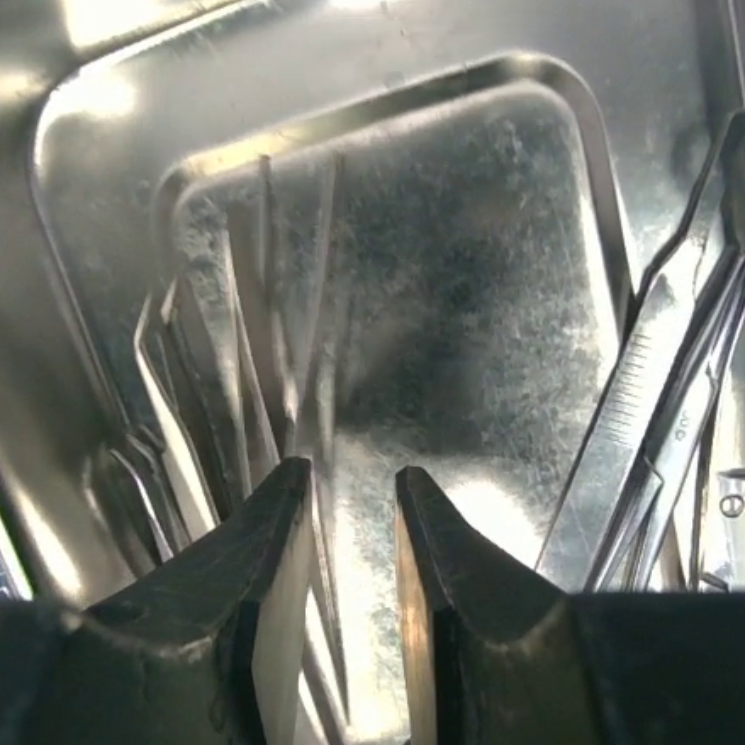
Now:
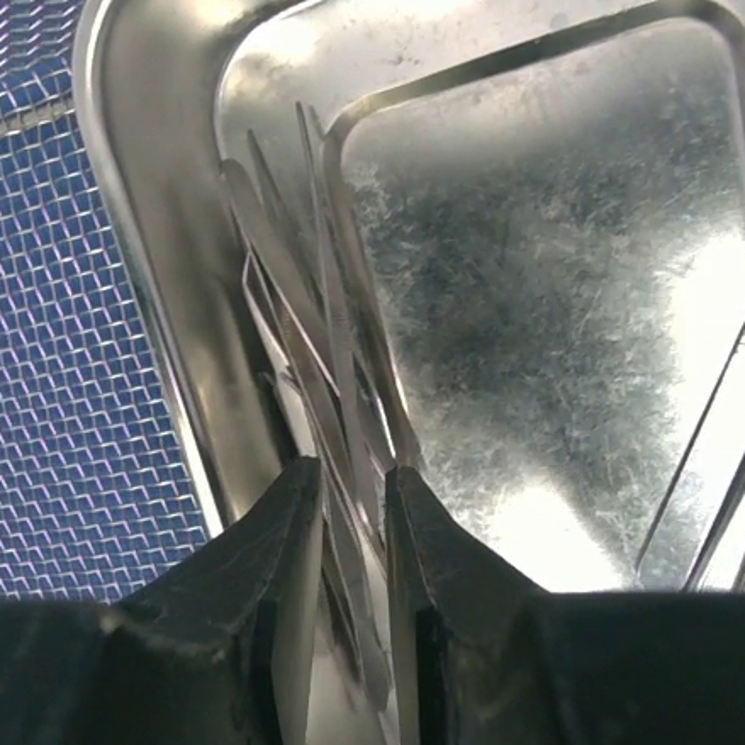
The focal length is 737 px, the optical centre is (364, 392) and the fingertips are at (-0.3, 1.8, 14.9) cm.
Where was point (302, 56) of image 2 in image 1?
[122, 113]
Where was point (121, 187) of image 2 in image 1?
out of view
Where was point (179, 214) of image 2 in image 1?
out of view
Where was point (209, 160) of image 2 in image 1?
[27, 229]
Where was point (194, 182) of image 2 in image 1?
[6, 259]
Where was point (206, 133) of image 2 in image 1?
[21, 199]
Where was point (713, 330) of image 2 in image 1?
[569, 410]
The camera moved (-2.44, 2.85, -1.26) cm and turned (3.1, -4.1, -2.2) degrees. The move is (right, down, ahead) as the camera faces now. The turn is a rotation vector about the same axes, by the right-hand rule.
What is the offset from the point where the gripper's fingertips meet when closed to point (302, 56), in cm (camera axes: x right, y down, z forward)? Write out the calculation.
In image 1: (122, 113)
Lens distortion: small
With the camera's turn undone = (122, 113) rotated by (-3.1, 4.1, 2.2) degrees = (193, 155)
Parallax in x = 193 - 302 = -109 px
Pixels from centre = 193 - 364 = -171 px
Depth = (focal length · move right - pixels from centre · move ahead) / parallax = (737 · (-2.44) - (-171) · (-1.26)) / (-109) = (-1798.28 - 215.46) / (-109) = -2013.74 / (-109) = 18.5 cm
Right of the camera = (x - centre x) · depth / focal length = (302 - 364) · 18.5 / 737 = -1.6 cm
Down from the camera = (y - centre y) · depth / focal length = (56 - 392) · 18.5 / 737 = -8.4 cm
Offset = (right, down, depth) - fingertips = (-1.6, -8.4, 18.5) - (-0.3, 1.8, 14.9) = (-1.3, -10.2, 3.6) cm
Would the fingertips close on that exact spot? no
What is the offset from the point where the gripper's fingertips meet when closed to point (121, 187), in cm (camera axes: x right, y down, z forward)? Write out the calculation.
In image 1: out of view, so can't triangulate
Depth ≈ 15.1 cm
Right of the camera = (x - centre x) · depth / focal length = (121 - 364) · 15.1 / 737 = -5.0 cm
Down from the camera = (y - centre y) · depth / focal length = (187 - 392) · 15.1 / 737 = -4.2 cm
Offset = (right, down, depth) - fingertips = (-5.0, -4.2, 15.1) - (-0.3, 1.8, 14.9) = (-4.7, -6.0, 0.2) cm
Would the fingertips close on that exact spot? no
